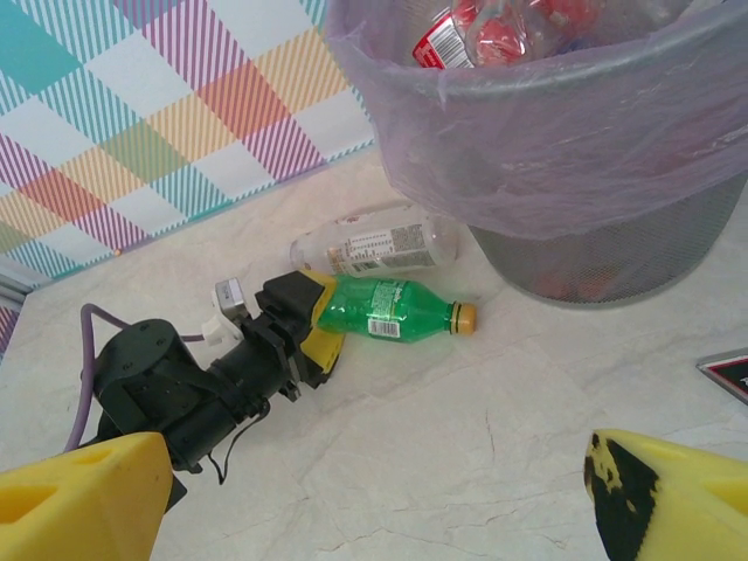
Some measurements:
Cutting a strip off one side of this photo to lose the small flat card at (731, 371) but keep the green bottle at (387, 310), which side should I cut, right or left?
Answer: right
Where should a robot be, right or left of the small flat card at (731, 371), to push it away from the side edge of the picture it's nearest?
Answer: right
